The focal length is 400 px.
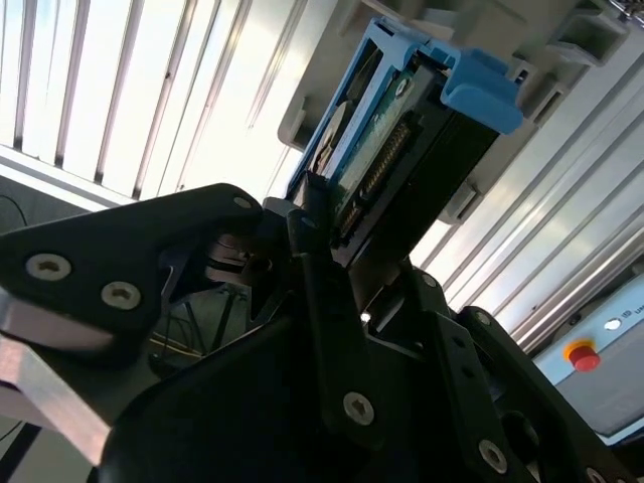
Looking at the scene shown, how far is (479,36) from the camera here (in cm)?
20.4

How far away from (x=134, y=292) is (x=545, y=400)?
9.5 centimetres

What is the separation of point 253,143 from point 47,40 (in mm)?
195

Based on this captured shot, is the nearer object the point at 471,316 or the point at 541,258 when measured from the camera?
the point at 471,316

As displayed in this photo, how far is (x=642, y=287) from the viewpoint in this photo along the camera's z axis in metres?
0.422

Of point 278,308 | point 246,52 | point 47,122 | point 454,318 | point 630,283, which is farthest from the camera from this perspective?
point 630,283

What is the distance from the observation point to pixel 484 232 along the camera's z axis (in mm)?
436

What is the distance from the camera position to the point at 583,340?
0.462 meters

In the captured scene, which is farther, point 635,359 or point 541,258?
point 635,359

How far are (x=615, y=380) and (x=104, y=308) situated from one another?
0.628 m

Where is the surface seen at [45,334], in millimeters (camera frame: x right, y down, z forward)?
(-44, 15, 63)

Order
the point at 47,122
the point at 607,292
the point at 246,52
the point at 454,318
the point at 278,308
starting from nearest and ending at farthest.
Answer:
the point at 278,308
the point at 454,318
the point at 246,52
the point at 47,122
the point at 607,292

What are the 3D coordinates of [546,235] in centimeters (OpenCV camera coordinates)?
(24.9, -0.4, 43.5)

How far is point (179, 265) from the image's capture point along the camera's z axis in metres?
0.095

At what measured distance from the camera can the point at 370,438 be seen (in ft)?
0.201

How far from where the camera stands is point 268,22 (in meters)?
0.332

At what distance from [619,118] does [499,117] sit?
367 mm

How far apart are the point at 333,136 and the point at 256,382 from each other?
0.416 feet

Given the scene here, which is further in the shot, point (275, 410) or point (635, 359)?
point (635, 359)

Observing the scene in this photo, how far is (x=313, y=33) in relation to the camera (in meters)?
0.336

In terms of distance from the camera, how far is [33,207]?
4.458 feet

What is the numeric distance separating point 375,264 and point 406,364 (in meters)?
0.040

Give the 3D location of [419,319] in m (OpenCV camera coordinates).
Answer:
(0.026, 0.021, 0.106)
